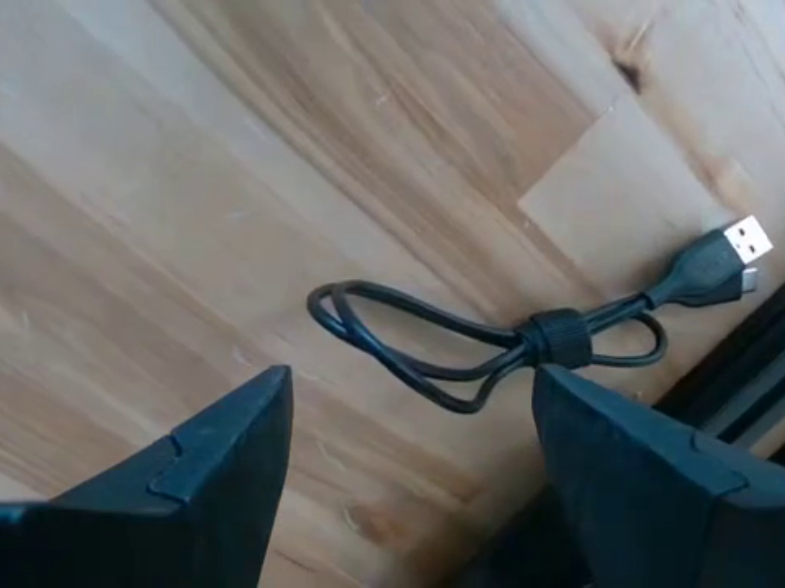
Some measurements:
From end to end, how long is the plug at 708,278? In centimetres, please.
4.2 centimeters
